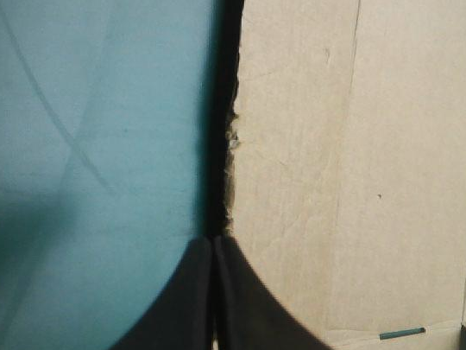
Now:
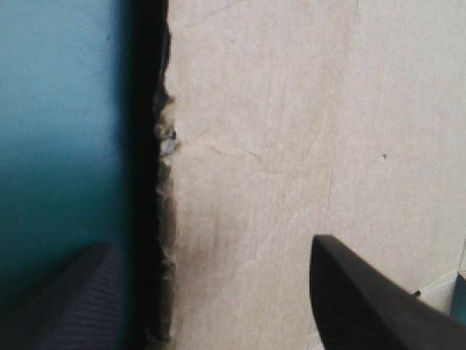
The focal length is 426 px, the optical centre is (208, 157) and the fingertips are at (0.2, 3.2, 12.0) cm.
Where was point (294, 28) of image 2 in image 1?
[308, 92]
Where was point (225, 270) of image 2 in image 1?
[264, 238]
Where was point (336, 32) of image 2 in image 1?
[336, 100]
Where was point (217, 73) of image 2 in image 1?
[262, 108]
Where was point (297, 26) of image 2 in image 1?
[310, 91]
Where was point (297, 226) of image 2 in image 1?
[312, 227]
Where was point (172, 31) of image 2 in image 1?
[239, 81]
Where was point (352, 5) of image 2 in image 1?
[347, 86]
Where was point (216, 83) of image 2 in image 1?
[261, 114]
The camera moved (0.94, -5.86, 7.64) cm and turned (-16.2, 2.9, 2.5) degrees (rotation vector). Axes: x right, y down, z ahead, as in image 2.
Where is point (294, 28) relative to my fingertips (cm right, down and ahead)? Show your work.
Match in image 1: (308, 92)
Lens distortion: small
Corrected for the turn = (308, 92) rotated by (16.2, -2.9, -2.5) degrees = (287, -43)
Parallax in y = -43 - 28 = -71 px
Pixels from centre = -43 - 157 = -200 px
Depth = (focal length · move down - pixels from centre · move ahead) / parallax = (426 · (-5.86) - (-200) · 7.64) / (-71) = (-2496.36 - (-1528)) / (-71) = -968.36 / (-71) = 13.6 cm
Right of the camera = (x - centre x) · depth / focal length = (294 - 208) · 13.6 / 426 = 2.7 cm
Down from the camera = (y - centre y) · depth / focal length = (28 - 157) · 13.6 / 426 = -4.1 cm
From the fingertips = (right, down, depth) - fingertips = (2.7, -4.1, 13.6) - (0.2, 3.2, 12.0) = (2.5, -7.3, 1.6) cm
Between the fingers? no
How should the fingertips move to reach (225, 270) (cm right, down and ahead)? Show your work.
Match in image 1: (264, 238)
Lens distortion: small
Corrected for the turn = (264, 238) rotated by (16.2, -2.9, -2.5) degrees = (242, 114)
Parallax in y = 114 - 270 = -156 px
Pixels from centre = 114 - 157 = -43 px
Depth = (focal length · move down - pixels from centre · move ahead) / parallax = (426 · (-5.86) - (-43) · 7.64) / (-156) = (-2496.36 - (-328.52)) / (-156) = -2167.84 / (-156) = 13.9 cm
Right of the camera = (x - centre x) · depth / focal length = (225 - 208) · 13.9 / 426 = 0.6 cm
Down from the camera = (y - centre y) · depth / focal length = (270 - 157) · 13.9 / 426 = 3.7 cm
From the fingertips = (right, down, depth) - fingertips = (0.6, 3.7, 13.9) - (0.2, 3.2, 12.0) = (0.4, 0.5, 1.9) cm
Between the fingers? no
